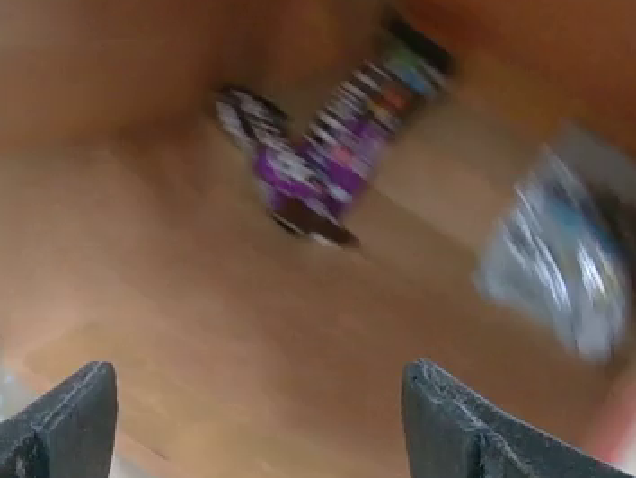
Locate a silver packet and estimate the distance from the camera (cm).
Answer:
[556,263], 41.4 cm

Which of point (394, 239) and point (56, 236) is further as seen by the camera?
point (394, 239)

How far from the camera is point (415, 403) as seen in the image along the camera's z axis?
13.6 cm

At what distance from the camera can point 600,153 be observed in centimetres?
41.4

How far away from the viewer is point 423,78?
17.21 inches

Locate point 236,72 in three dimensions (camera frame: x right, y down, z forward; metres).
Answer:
(-0.054, -0.107, 0.467)

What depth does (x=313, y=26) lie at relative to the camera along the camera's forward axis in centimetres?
46.4

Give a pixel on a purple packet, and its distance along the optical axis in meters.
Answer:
[322,155], 0.445 meters

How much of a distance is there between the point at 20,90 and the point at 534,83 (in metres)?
0.277

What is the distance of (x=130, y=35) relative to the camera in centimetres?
35.3

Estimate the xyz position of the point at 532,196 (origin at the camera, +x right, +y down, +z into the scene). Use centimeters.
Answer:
(12.4, -2.4, 42.3)

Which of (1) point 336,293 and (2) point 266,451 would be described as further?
(1) point 336,293

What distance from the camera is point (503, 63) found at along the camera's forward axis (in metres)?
0.419

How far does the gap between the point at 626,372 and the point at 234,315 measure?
8.62 inches

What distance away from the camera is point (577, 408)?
1.259ft

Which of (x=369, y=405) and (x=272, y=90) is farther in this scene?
(x=272, y=90)

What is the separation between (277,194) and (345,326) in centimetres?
9.4

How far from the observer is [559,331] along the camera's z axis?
0.411 metres

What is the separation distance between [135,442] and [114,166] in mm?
171
